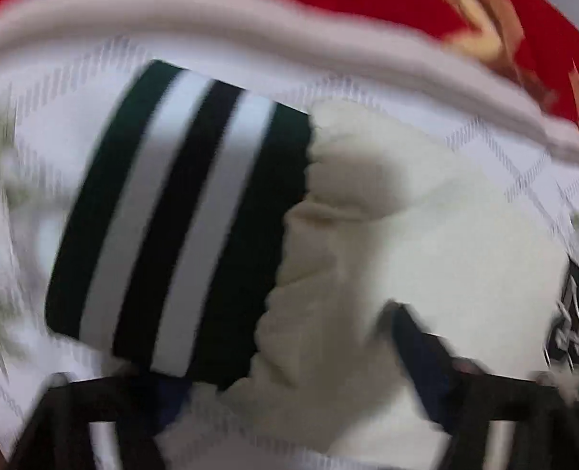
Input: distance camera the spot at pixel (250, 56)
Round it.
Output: Maybe 4 in.
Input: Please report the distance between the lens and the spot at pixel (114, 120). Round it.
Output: It's about 3 in away.
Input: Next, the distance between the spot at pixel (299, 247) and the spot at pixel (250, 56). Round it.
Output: About 3 in, straight-line.
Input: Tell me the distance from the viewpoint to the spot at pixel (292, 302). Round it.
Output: Looks like 4 in.
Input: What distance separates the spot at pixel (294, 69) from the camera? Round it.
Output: Looks like 4 in.
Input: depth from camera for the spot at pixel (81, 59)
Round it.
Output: 3 in or so.
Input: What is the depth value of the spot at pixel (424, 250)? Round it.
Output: Roughly 4 in.
